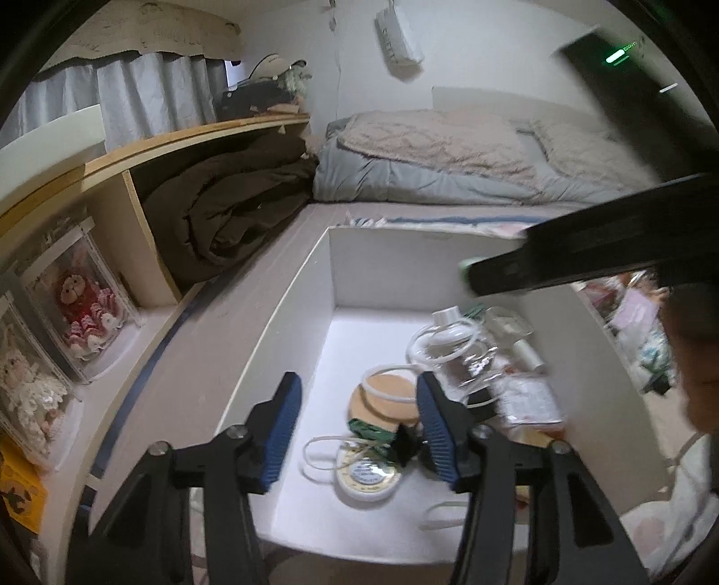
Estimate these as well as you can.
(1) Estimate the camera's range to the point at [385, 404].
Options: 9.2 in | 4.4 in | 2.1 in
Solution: 9.2 in
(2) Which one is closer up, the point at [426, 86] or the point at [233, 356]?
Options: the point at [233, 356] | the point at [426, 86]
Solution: the point at [233, 356]
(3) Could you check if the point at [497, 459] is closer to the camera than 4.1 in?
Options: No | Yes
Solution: Yes
